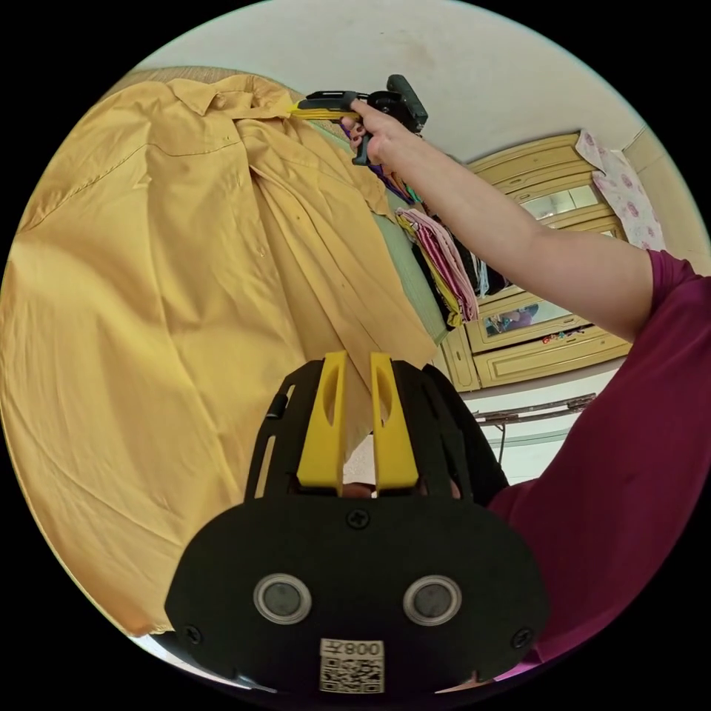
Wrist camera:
Query: Report the point-to-point distance between pixel 345,255 and pixel 403,253. Measure in cm.
Result: 32.3
Query: Tell me how far into the scene pixel 345,255 sits, measured from the camera. Measure in cm.
Result: 32.9
Query: From where the camera is, is pixel 347,253 the more distant one compared to pixel 403,253?
Result: no
Query: Let me check the distance from pixel 278,183 to pixel 185,332. Measure in cm.
Result: 28.0
Query: the camera and pixel 185,332 less than 23 centimeters apart?
Result: yes
Query: Work out how far pixel 278,183 is from the camera's viewpoint. Measure in cm.
Result: 24.3
Query: Given pixel 360,257 and pixel 493,353, return the one closer to the camera.
Result: pixel 360,257
